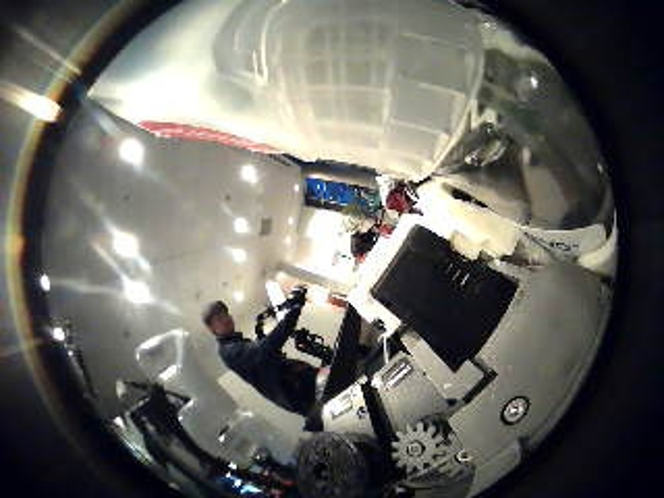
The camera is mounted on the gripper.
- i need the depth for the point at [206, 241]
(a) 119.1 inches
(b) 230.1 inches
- a
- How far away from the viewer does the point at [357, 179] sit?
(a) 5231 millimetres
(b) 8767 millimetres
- a
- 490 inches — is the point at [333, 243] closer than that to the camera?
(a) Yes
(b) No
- a
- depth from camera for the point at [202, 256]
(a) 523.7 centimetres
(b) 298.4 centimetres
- b
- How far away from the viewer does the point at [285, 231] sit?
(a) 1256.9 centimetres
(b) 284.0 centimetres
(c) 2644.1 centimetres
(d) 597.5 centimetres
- d
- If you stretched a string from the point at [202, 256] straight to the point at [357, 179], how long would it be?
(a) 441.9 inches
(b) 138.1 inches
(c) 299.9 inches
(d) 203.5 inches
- d
